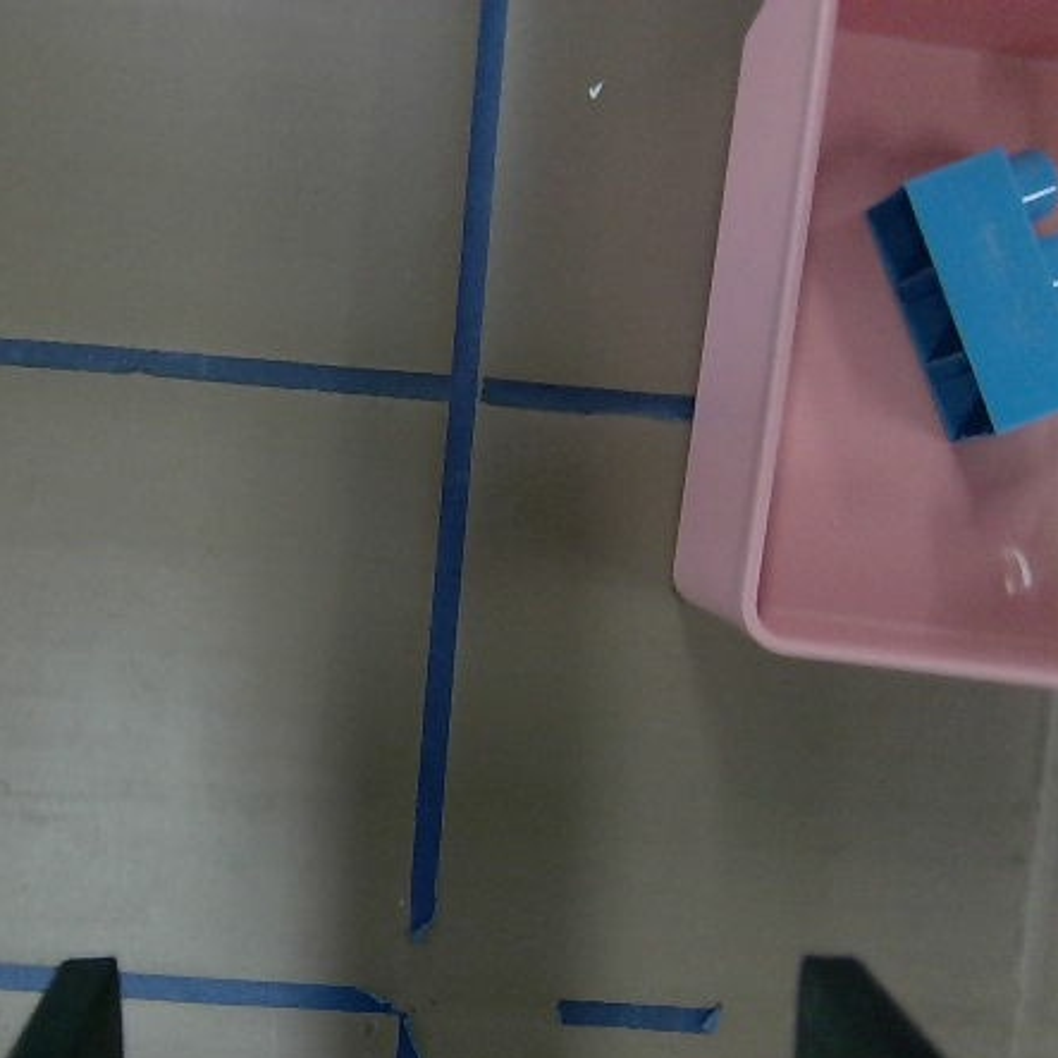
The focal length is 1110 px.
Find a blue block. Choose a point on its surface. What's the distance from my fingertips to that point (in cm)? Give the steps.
Where the fingertips would meet: pixel (467, 974), depth ≈ 16.0 cm
Blue block: pixel (982, 285), depth ≈ 38.6 cm
Forward = object depth - fingertip depth = 38.6 - 16.0 = 22.6 cm
Right of the fingertips ≈ 19.7 cm
Down from the fingertips ≈ -16.0 cm
Total distance = sqrt(forward^2 + right^2 + down^2) = sqrt(22.6^2 + 19.7^2 + (-16.0)^2) = 34.0 cm
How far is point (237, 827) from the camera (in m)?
0.424
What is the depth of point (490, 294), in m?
0.417
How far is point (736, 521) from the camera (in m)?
0.343
